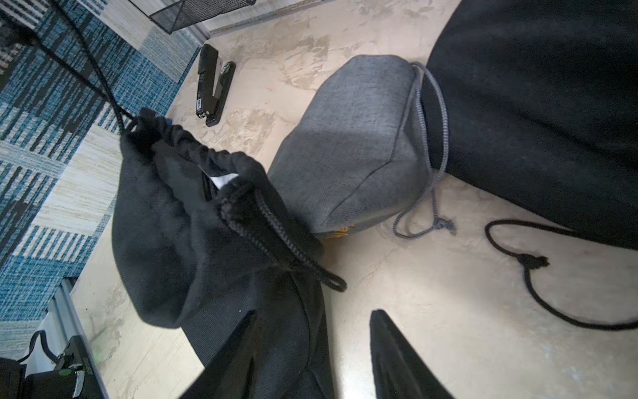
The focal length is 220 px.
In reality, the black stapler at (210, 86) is 6.2 cm wide.
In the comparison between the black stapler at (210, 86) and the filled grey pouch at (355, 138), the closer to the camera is the filled grey pouch.
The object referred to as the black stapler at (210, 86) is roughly 15.6 cm long.
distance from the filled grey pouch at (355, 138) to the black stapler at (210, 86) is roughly 38.8 cm
